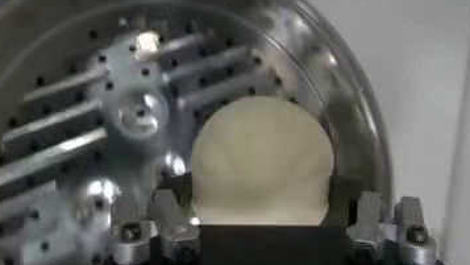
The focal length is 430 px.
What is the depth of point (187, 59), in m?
0.350
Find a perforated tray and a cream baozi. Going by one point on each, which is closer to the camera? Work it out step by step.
Perforated tray: at (78, 141), depth ≈ 32.1 cm
Cream baozi: at (260, 157), depth ≈ 21.8 cm
Depths: 21.8 < 32.1
Closer: cream baozi
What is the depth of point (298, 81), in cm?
35.7
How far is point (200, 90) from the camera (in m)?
0.345
